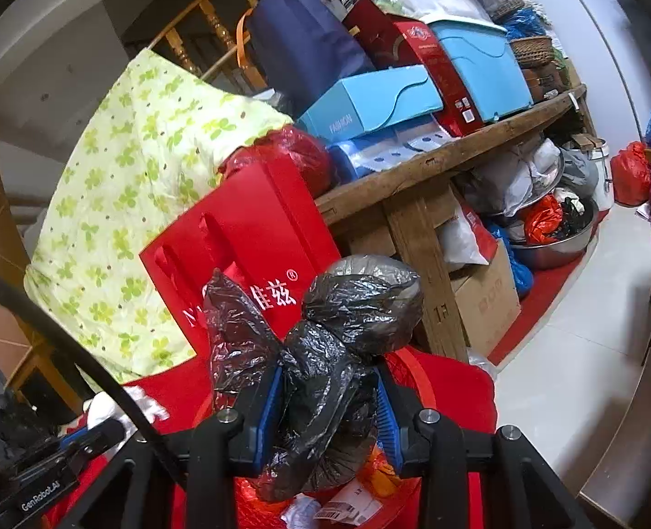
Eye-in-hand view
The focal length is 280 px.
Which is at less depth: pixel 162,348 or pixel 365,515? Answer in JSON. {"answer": "pixel 365,515"}
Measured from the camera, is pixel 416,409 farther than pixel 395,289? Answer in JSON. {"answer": false}
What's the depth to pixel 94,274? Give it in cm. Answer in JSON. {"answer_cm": 94.7}
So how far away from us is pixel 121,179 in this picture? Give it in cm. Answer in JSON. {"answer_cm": 96.6}
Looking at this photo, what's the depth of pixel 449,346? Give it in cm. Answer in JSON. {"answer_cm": 61.5}
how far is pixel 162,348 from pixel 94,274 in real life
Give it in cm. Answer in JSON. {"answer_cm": 49.2}
